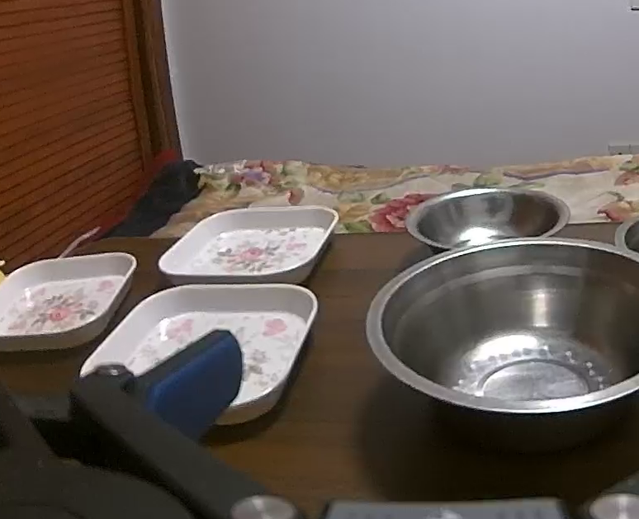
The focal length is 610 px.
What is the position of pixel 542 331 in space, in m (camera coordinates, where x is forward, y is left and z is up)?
(0.342, -0.129, -0.044)

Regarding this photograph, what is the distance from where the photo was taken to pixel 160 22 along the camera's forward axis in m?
2.22

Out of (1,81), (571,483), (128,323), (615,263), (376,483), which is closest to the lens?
(571,483)

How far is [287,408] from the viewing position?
0.34 m

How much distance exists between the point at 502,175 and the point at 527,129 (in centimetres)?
71.9

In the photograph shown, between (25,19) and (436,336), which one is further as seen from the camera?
(25,19)

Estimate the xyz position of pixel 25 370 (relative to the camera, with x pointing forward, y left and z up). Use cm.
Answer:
(40.6, 21.7, -8.4)

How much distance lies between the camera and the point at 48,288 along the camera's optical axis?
1.735 ft

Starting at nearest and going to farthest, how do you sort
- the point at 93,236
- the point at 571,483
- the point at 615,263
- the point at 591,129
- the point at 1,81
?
1. the point at 571,483
2. the point at 615,263
3. the point at 1,81
4. the point at 93,236
5. the point at 591,129

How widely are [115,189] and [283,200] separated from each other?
39.5 cm

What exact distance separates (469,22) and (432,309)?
1.84 metres

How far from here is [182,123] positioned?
2.41m

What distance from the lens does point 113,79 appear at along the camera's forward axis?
4.319 feet

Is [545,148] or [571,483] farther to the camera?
[545,148]

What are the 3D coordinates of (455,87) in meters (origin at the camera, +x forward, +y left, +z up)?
(2.033, -0.464, 0.599)

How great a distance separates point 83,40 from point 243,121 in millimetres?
1153

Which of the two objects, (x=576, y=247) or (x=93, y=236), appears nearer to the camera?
(x=576, y=247)

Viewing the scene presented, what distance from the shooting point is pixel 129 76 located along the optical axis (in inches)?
53.99

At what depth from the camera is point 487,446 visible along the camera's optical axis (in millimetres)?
272

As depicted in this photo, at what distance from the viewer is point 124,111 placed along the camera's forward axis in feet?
4.50

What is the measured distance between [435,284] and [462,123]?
185.1cm

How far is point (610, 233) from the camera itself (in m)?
0.46

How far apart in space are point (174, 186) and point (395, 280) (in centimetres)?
114.1
